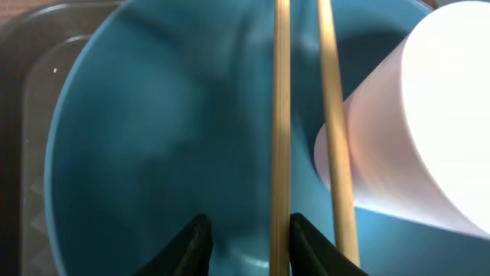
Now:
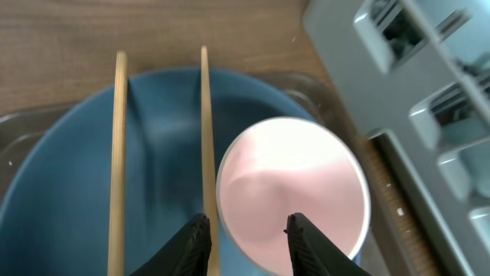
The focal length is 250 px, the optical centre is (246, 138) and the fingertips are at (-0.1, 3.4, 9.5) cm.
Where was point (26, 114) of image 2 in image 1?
[75, 6]
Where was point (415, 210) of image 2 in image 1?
out of view
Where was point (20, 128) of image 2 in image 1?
[70, 25]
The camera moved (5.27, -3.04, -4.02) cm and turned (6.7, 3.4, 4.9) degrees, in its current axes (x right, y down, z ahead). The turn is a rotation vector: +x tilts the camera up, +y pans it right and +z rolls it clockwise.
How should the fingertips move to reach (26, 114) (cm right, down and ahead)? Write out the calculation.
Same point in image 1: (75, 6)
Lens distortion: small
Without the rotation = (75, 6) rotated by (-6.7, -3.4, -4.9) degrees = (52, 52)
Disparity in y = 52 - 114 = -62 px
Pixels from centre = 52 - 138 = -86 px
Depth = (focal length * move down - pixels from centre * move ahead) / disparity = (250 * (-3.04) - (-86) * (-4.02)) / (-62) = (-760 - 345.72) / (-62) = -1105.72 / (-62) = 17.8 cm
Right of the camera ≈ -15.9 cm
Down from the camera ≈ -1.7 cm
From the fingertips = (right, down, depth) - fingertips = (-15.9, -1.7, 17.8) - (-0.1, 3.4, 9.5) = (-15.8, -5.1, 8.3) cm
Would the fingertips close on that exact spot? no
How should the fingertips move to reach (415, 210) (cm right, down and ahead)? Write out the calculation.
Same point in image 1: out of view, so can't triangulate
Depth ≈ 21.9 cm
Right of the camera ≈ 15.0 cm
Down from the camera ≈ 6.4 cm
From the fingertips = (right, down, depth) - fingertips = (15.0, 6.4, 21.9) - (-0.1, 3.4, 9.5) = (15.1, 3.0, 12.4) cm
Would the fingertips close on that exact spot? no
